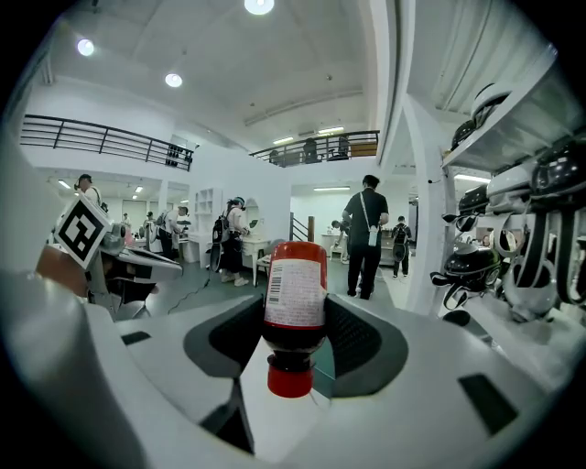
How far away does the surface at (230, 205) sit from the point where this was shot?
2.160 m
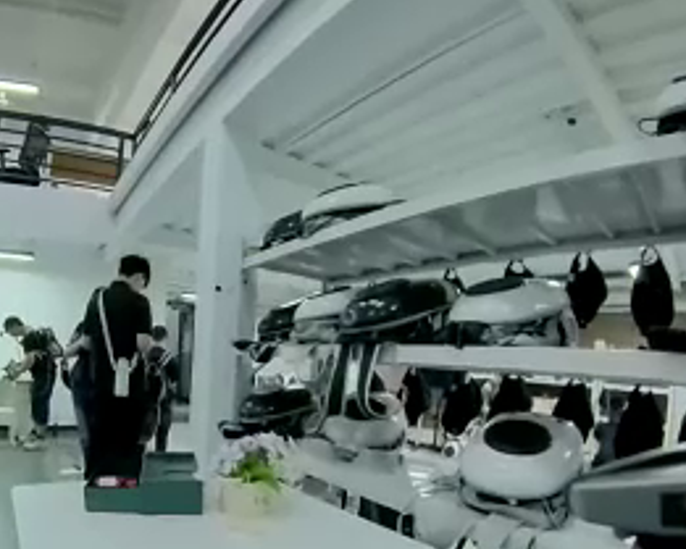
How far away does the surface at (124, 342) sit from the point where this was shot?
1.953 m
